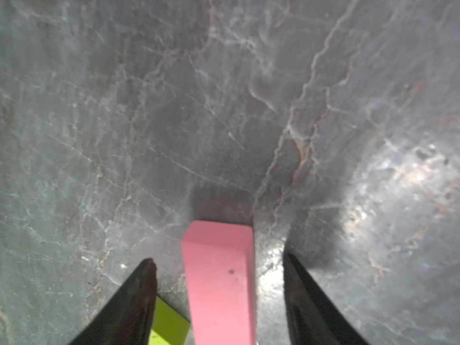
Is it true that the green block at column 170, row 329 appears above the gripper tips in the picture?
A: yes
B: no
B

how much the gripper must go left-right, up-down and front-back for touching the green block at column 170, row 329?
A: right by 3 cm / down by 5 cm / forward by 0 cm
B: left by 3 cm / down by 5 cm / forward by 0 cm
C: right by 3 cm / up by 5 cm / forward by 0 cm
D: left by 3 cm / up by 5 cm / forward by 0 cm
B

